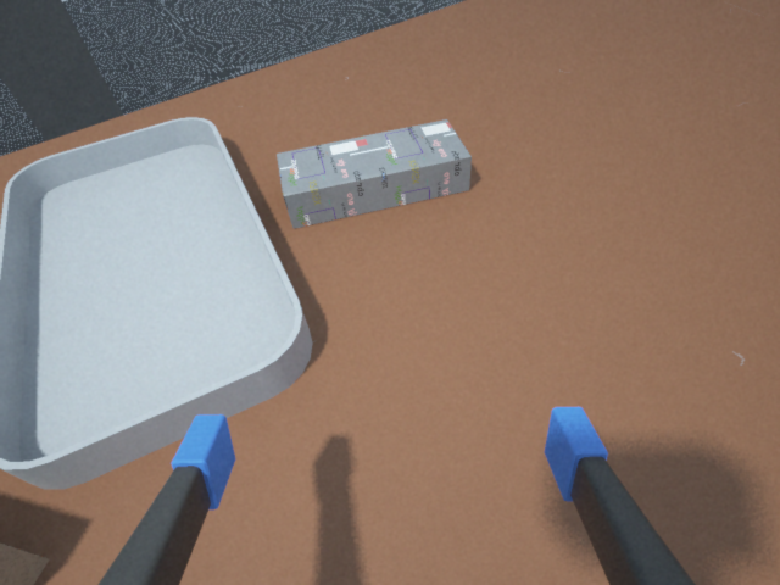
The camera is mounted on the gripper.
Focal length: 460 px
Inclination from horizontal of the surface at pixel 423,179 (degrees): 90
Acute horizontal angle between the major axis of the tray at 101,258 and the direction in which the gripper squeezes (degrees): 65
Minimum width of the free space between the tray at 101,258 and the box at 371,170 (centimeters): 1.7
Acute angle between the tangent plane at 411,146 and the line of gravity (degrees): 90
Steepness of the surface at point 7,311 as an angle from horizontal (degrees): 90
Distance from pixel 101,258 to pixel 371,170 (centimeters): 16.4
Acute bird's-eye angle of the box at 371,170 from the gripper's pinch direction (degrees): 13
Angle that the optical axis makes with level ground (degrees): 50
